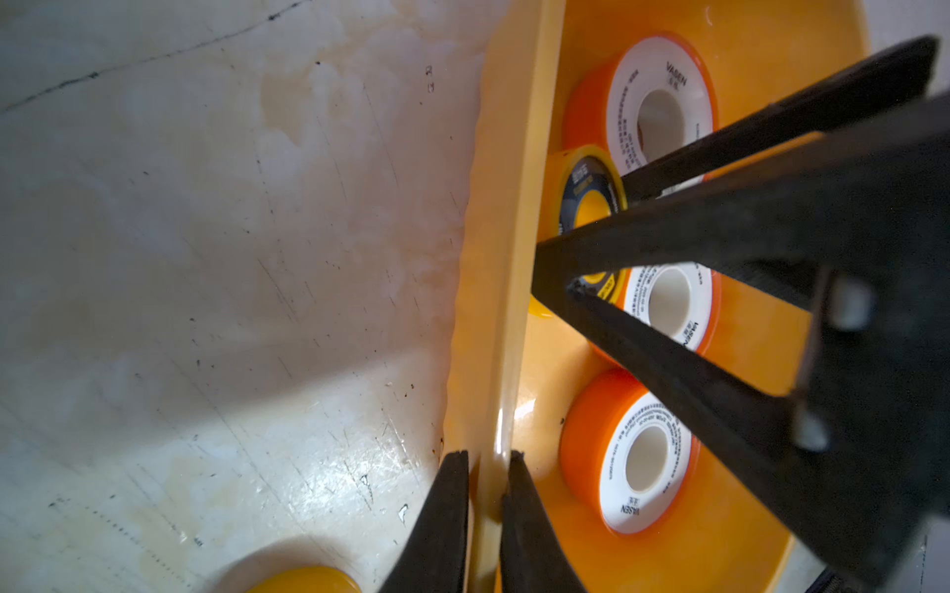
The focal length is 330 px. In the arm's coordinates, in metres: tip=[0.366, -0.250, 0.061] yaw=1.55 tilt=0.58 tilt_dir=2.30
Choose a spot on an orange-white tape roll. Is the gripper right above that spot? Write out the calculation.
Orange-white tape roll: pixel (628, 447)
Going straight down, the gripper lands at: (430, 409)
Error right in the picture ≈ 0.086 m
Error up in the picture ≈ -0.023 m
Picture right, in the arm's axes = (cos(yaw), sin(yaw)) = (cos(1.55), sin(1.55)) = (0.021, 1.000)
Picture up, in the arm's axes = (-sin(yaw), cos(yaw)) = (-1.000, 0.021)
Move = error right × picture right + error up × picture up = 0.086 × (0.021, 1.000) + (-0.023) × (-1.000, 0.021) = (0.025, 0.086) m
New position = tip + move = (0.366, -0.250) + (0.025, 0.086) = (0.391, -0.164) m
Distance to move = √(0.025² + 0.086²) = 0.090 m
Lined up (within 0.02 m)? 0.090 ≥ 0.02, so no
